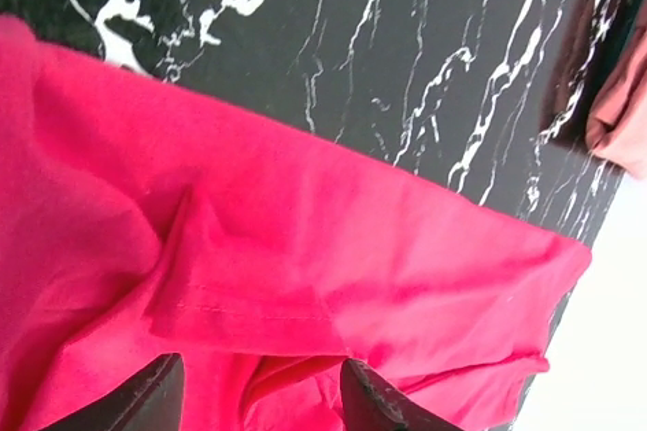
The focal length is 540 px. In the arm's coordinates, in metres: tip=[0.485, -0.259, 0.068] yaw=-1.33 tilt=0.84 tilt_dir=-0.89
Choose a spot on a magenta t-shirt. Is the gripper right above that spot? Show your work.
Magenta t-shirt: at (348, 257)
Spot straight below the gripper: (211, 334)
Gap right in the picture ≈ 0.100 m
Gap up in the picture ≈ -0.017 m (as if seen from straight overhead; perspective puts the point's pixel above the landing spot)
Picture right, in the arm's axes = (cos(yaw), sin(yaw)) = (cos(-1.33), sin(-1.33)) = (0.238, -0.971)
Picture up, in the arm's axes = (-sin(yaw), cos(yaw)) = (0.971, 0.238)
Move = gap right · picture right + gap up · picture up = 0.100 · (0.238, -0.971) + (-0.017) · (0.971, 0.238) = (0.007, -0.101) m
Goal = tip + move = (0.485, -0.259) + (0.007, -0.101) = (0.492, -0.360) m
Distance to move = √(0.007² + (-0.101)²) = 0.101 m
Lined up (within 0.02 m)? 0.101 ≥ 0.02, so no
